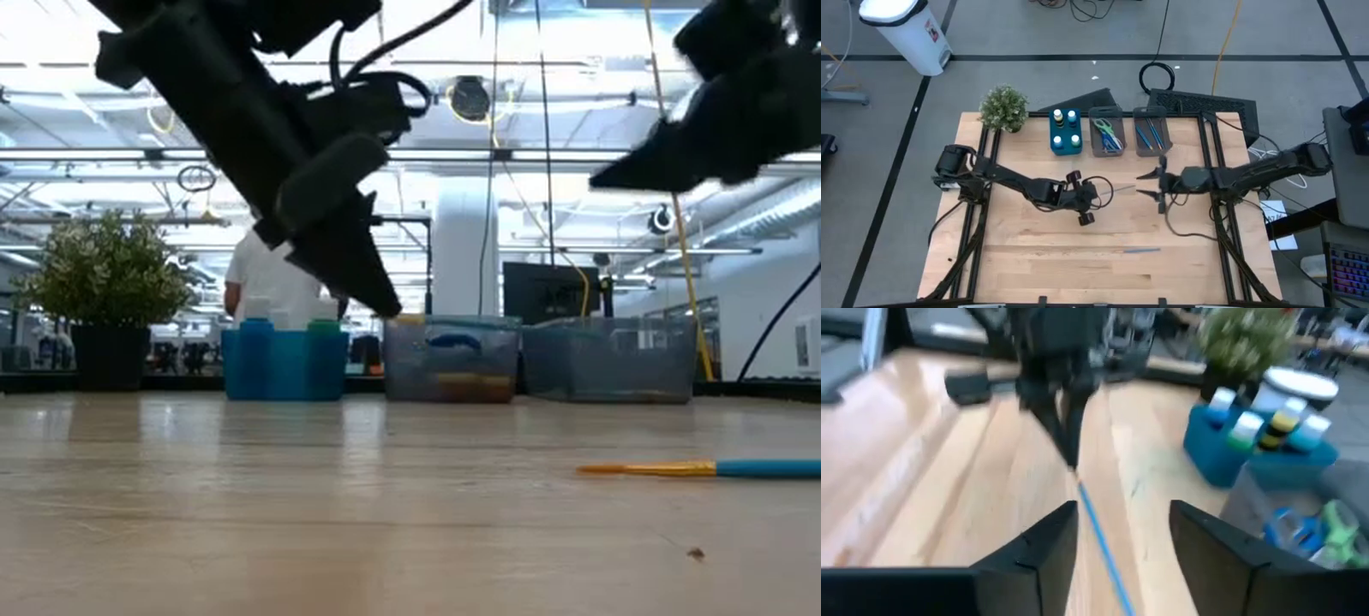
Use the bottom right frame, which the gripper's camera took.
Question: How far apart are the fingertips and the brush at 1094,521?
Answer: It's 0.202 m.

